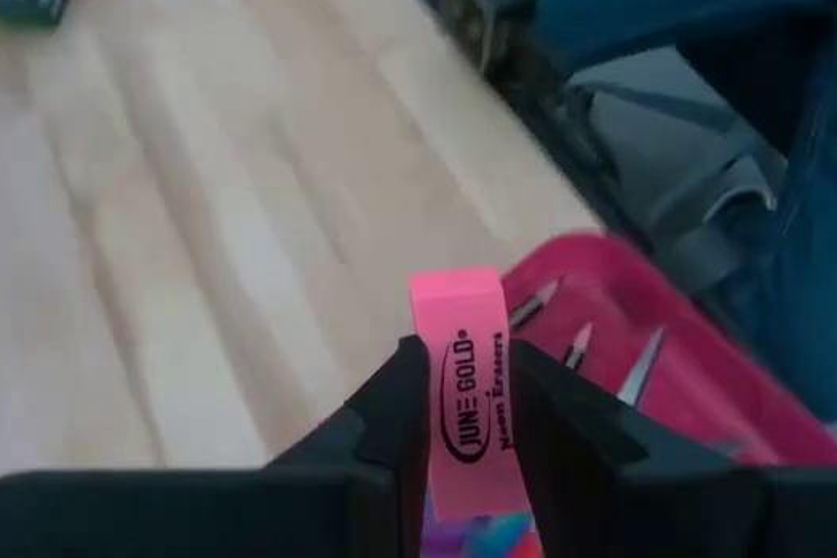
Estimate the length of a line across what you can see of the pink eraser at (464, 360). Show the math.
True size ≈ 4.8 cm
Endpoints: (454, 270), (481, 513)
Size in pixels = √((481 - 454)² + (513 - 270)²) = 244 px
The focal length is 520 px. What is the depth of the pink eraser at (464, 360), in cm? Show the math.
Distance = focal length × true size / size in pixels = 520 × 4.8 / 244 = 10.2 cm
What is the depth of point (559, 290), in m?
0.233
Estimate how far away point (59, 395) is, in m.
0.248
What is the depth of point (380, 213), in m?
0.262
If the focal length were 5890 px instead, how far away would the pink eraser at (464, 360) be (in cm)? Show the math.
Distance = focal length × true size / size in pixels = 5890 × 4.8 / 244 = 115.9 cm
